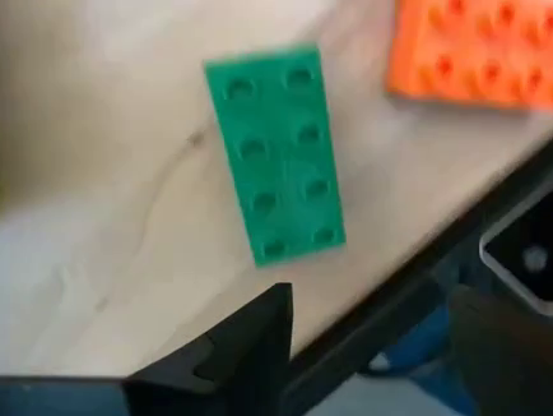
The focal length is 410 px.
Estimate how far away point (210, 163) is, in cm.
13.7
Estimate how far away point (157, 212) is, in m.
0.140
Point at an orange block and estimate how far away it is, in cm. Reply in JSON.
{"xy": [487, 50], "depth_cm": 12.2}
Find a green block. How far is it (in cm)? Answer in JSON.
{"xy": [266, 86], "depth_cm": 11.4}
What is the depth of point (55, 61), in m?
0.114
